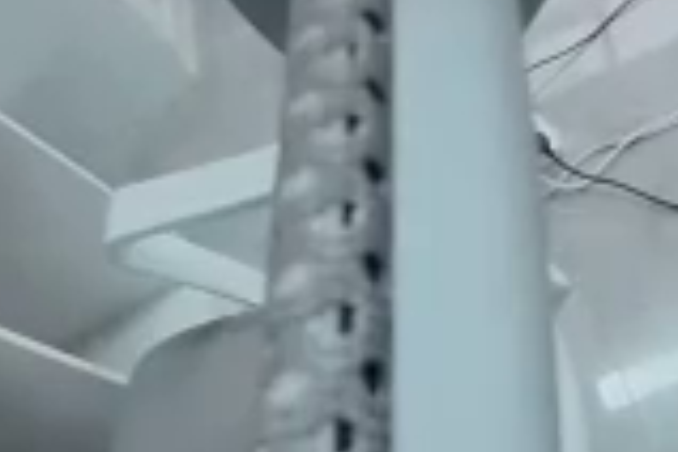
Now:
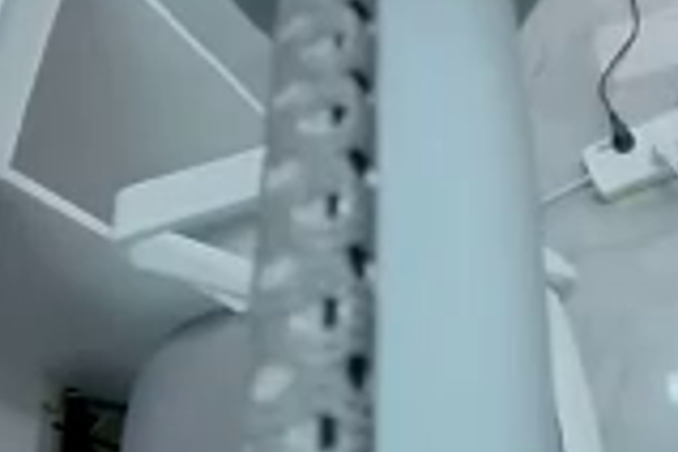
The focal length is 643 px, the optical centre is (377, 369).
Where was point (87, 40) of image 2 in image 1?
out of view
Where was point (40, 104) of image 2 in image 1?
out of view
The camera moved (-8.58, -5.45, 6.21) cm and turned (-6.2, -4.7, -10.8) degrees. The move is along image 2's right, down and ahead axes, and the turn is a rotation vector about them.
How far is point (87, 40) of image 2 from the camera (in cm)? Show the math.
Match in image 1: out of view, so can't triangulate
Depth ≈ 69.2 cm
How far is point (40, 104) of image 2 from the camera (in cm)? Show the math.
Match in image 1: out of view, so can't triangulate
Depth ≈ 77.1 cm
